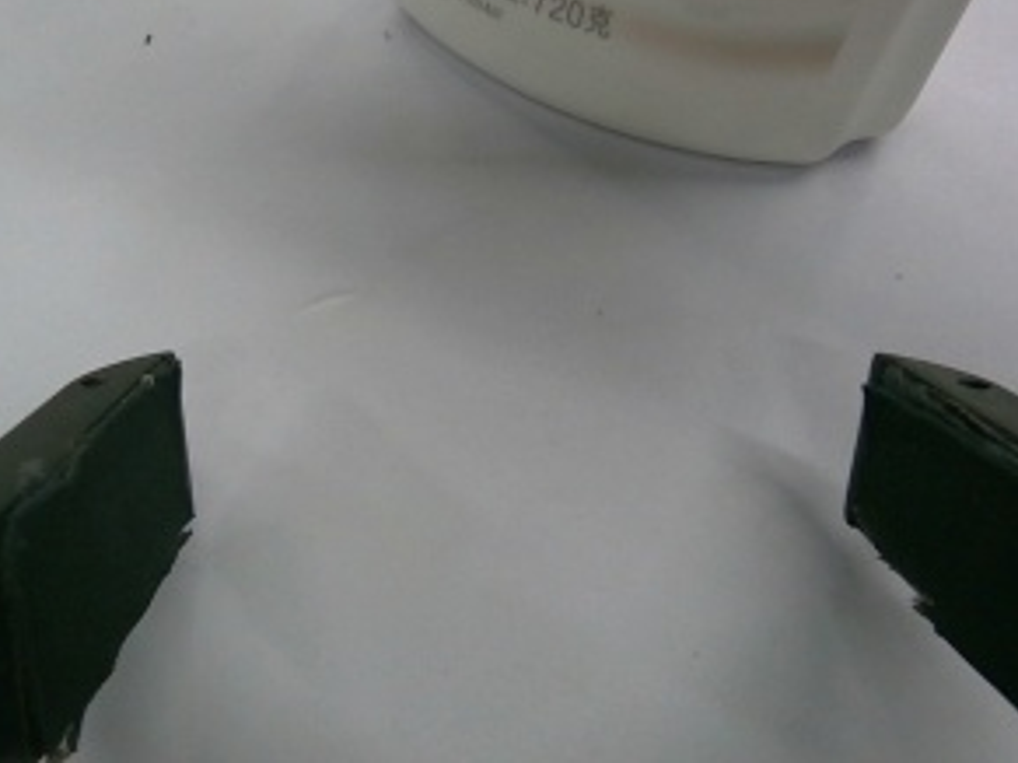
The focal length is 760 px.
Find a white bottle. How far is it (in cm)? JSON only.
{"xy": [732, 36], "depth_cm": 11.1}
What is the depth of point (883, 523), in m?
0.09
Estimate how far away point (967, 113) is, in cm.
14.1
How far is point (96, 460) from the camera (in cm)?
6.9
